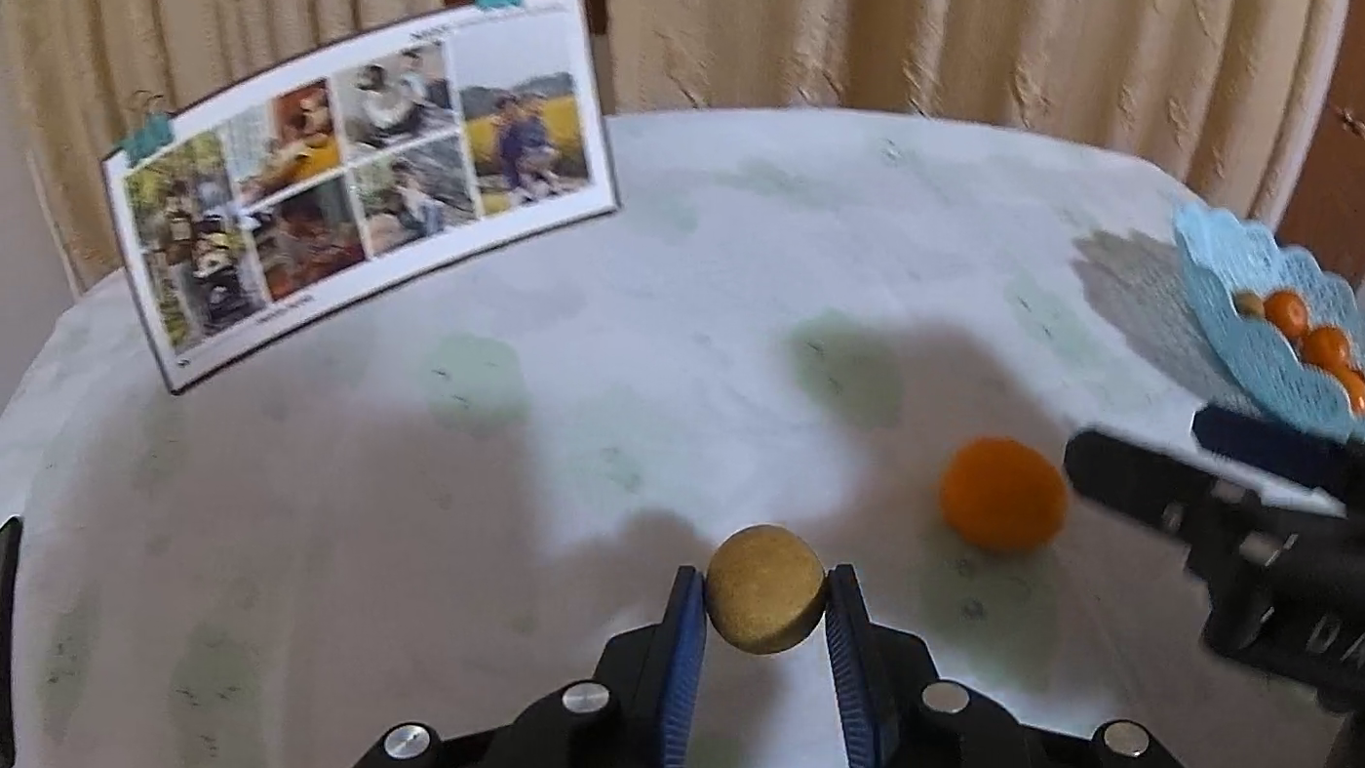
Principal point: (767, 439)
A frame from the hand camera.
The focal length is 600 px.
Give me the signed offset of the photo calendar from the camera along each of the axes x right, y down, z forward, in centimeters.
(-20.9, -13.2, 23.9)
